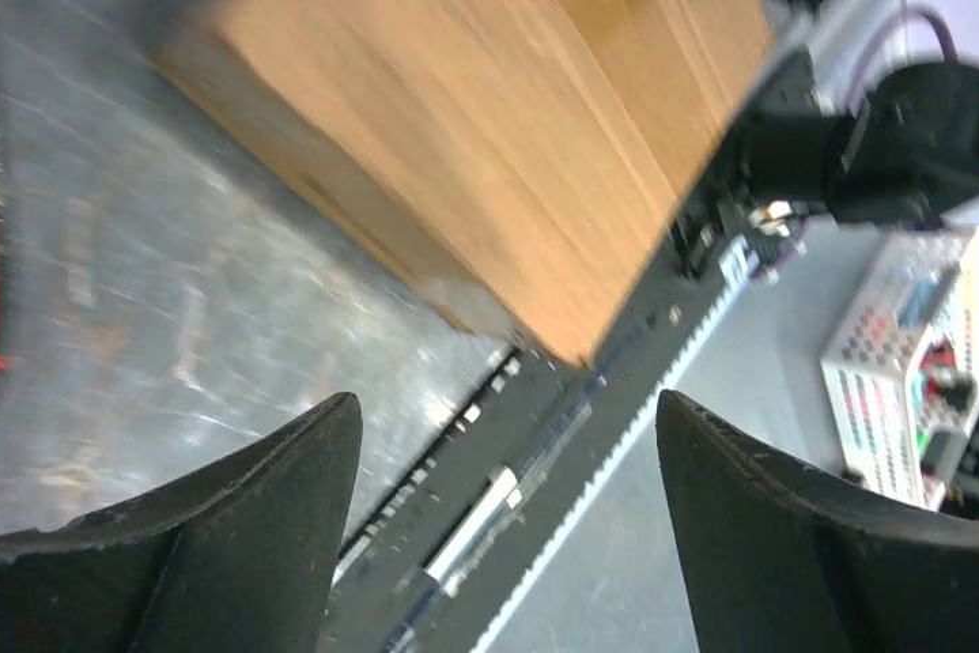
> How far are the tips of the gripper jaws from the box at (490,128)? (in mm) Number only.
87
